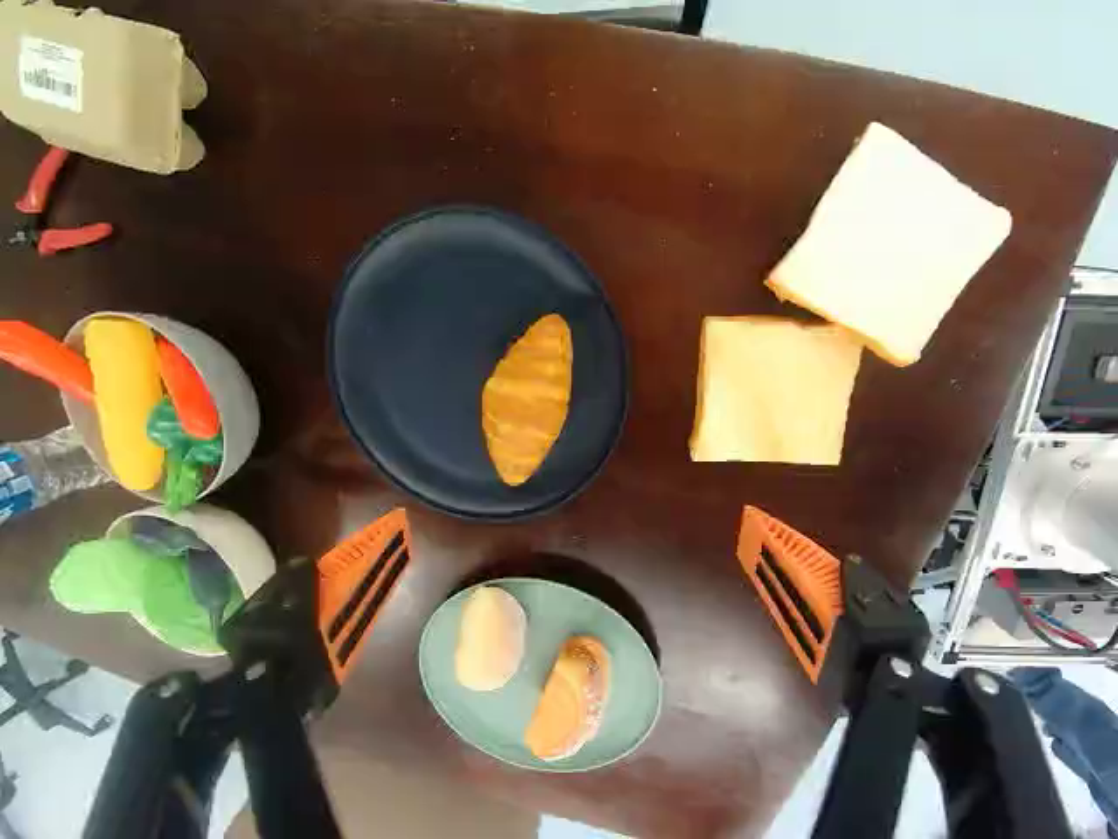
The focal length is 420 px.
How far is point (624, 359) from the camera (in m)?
0.324
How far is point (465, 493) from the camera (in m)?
0.384
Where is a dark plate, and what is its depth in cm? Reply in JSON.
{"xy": [413, 374], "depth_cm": 36.1}
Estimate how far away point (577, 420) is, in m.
0.352
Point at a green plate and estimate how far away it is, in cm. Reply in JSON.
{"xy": [614, 731], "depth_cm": 44.8}
